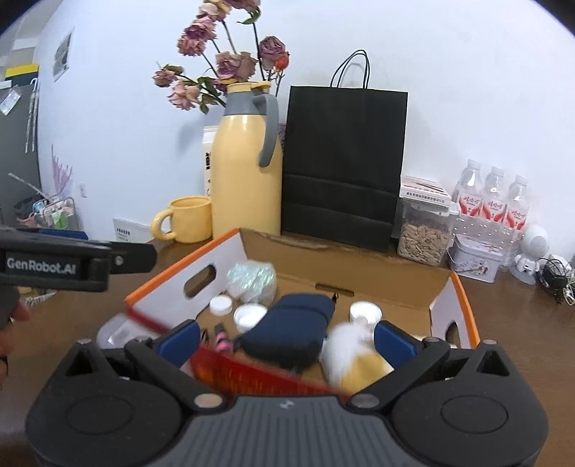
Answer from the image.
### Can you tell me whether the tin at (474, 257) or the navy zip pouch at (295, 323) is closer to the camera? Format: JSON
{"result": "navy zip pouch"}

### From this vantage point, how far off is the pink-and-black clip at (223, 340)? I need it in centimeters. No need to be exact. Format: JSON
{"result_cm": 26}

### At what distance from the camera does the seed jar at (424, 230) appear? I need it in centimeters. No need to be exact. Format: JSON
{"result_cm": 46}

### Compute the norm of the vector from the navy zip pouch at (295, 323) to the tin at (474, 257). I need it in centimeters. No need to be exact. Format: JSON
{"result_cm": 40}

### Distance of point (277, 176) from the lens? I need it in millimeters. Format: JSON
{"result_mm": 476}

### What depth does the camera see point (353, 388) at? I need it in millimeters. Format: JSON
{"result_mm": 176}

